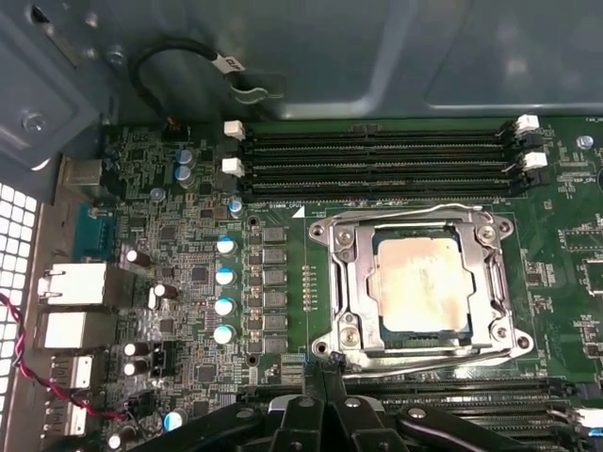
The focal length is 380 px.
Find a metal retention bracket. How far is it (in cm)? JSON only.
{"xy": [345, 282], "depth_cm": 17.5}
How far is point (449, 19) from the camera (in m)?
0.141
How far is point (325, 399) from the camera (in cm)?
11.9
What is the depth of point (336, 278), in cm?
17.7
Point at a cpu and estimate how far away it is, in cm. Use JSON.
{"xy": [421, 282], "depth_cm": 17.2}
